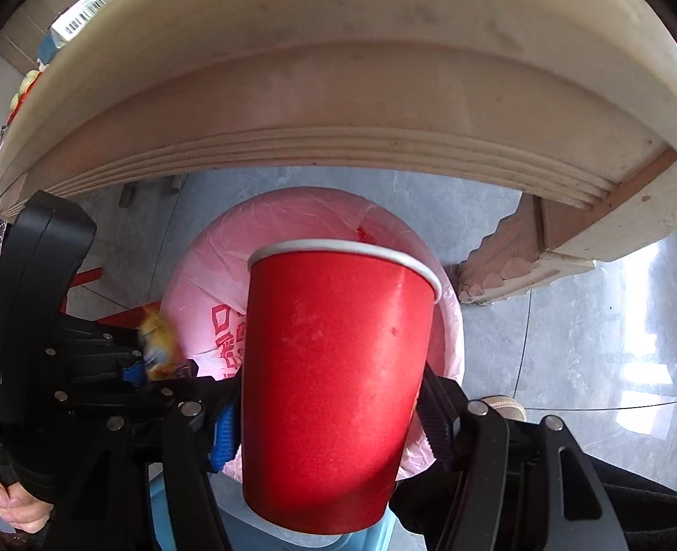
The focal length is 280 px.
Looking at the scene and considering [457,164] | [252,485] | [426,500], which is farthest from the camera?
[426,500]

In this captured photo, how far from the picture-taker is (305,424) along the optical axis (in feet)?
0.210

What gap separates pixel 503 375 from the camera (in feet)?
1.293

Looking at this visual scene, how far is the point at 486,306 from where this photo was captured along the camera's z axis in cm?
42.5

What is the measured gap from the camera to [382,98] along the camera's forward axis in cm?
7.5

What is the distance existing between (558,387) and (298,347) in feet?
1.803

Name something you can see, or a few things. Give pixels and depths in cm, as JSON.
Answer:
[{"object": "upright red paper cup", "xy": [338, 377], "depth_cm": 6.7}]

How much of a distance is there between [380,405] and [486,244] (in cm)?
30.0

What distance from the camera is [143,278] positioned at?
0.565 m

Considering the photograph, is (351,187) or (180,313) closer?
(180,313)

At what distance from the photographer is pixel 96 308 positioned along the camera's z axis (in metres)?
0.591

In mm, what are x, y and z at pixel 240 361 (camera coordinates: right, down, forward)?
(-117, 102, 306)

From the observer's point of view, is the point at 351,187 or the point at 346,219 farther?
the point at 351,187

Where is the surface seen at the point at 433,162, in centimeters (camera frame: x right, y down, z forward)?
(4.3, -5.1, 11.2)

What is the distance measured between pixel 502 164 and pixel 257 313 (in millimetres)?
114

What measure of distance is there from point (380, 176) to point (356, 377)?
49.7 cm

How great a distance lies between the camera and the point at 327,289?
72mm

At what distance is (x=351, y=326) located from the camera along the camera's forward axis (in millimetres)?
70
